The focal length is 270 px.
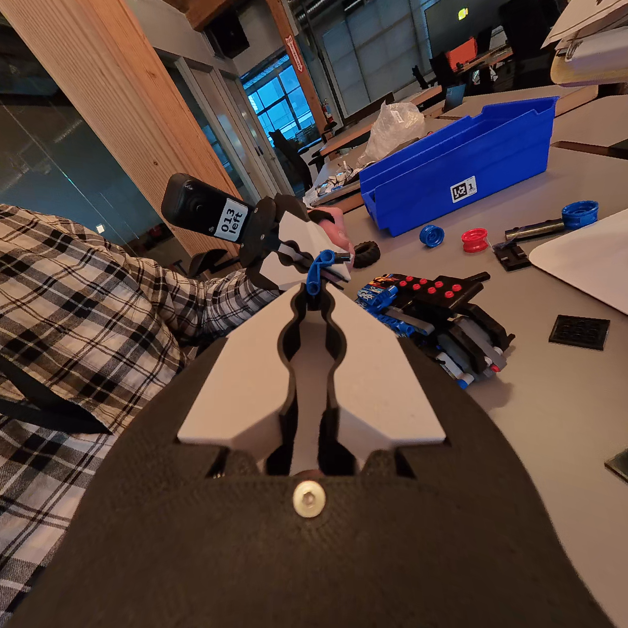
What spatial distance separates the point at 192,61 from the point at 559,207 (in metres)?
5.114

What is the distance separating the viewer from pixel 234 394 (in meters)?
0.073

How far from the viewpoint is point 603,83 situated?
0.218 meters

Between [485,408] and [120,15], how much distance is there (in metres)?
0.991

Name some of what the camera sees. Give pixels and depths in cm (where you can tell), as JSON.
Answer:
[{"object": "table", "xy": [550, 425], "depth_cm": 18.8}, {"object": "half-built vehicle", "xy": [441, 320]}]

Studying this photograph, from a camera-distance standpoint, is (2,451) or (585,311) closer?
(2,451)

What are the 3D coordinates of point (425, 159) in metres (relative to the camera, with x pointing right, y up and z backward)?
(0.251, 0.348, -0.611)

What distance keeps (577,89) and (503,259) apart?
60.6 cm

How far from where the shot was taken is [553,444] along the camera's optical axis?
0.179 metres

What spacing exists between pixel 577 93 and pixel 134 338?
38.15 inches

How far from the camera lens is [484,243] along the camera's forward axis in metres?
0.365

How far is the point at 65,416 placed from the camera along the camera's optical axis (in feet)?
0.783

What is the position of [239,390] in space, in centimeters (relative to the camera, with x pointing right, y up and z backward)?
(-2.0, -2.1, -7.5)

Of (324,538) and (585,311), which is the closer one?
(324,538)

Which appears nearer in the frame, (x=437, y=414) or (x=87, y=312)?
(x=437, y=414)

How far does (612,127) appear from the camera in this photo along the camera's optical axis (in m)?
0.464

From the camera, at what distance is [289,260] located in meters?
0.250

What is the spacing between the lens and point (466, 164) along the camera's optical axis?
440 mm
